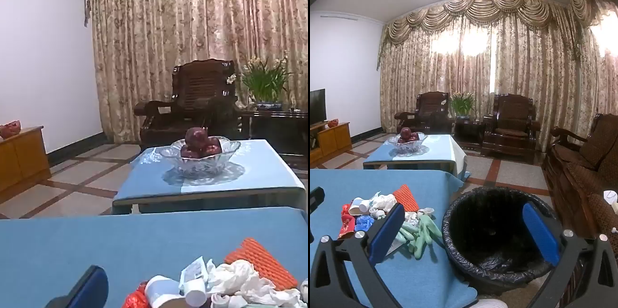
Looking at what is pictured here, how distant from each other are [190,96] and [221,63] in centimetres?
50.6

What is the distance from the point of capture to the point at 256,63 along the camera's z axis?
2163 millimetres

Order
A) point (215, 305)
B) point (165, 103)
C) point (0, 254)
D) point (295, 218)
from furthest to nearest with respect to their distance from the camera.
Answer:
point (165, 103) > point (0, 254) > point (295, 218) > point (215, 305)

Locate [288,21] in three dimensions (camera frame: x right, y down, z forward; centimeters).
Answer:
(126.7, -142.1, 238.2)

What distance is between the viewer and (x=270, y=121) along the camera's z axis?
222.4cm

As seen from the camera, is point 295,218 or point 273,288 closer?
point 273,288

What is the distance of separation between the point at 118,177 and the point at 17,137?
126.1cm

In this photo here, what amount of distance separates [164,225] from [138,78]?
3309 millimetres

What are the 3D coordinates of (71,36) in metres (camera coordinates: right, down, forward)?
(-1.302, -1.735, 3.737)

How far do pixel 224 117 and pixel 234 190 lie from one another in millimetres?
1968

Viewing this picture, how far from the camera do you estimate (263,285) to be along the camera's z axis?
0.33 meters

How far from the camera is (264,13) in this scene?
2.50 m

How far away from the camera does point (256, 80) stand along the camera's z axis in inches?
86.96

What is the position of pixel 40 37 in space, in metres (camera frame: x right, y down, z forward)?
(-1.606, -1.585, 3.299)

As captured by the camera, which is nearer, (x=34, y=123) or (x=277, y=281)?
(x=277, y=281)

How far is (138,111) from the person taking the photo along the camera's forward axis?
2.77m

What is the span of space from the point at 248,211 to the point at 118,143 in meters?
3.66

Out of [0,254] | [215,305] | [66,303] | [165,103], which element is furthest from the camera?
[165,103]

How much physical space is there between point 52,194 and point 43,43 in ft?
6.90

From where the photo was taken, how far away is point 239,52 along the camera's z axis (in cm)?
276.9

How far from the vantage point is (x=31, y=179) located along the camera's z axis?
2930 millimetres

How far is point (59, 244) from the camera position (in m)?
0.63

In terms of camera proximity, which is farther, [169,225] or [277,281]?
[169,225]
